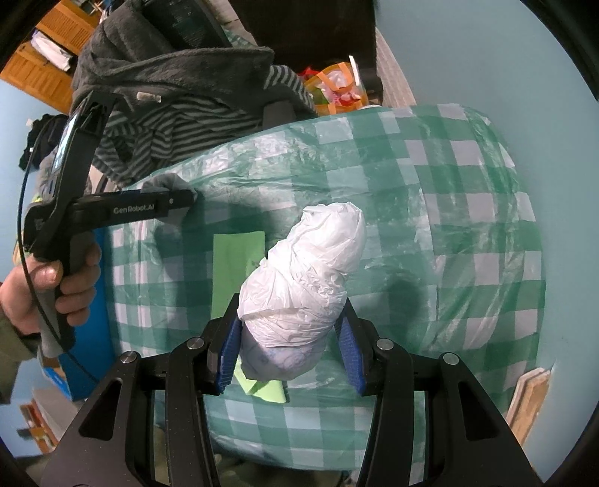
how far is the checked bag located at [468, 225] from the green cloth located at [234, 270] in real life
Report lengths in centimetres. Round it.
23cm or so.
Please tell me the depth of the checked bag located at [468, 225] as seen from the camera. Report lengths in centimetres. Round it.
Depth: 17cm.
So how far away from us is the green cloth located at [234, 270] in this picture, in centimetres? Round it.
23cm, roughly.
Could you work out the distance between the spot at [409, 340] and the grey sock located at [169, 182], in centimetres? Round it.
Best guess: 29cm.
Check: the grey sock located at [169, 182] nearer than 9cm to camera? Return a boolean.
false
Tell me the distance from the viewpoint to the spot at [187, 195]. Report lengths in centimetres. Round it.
22cm, roughly.
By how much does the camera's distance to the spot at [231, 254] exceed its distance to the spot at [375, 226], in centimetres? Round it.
Around 3cm, I think.
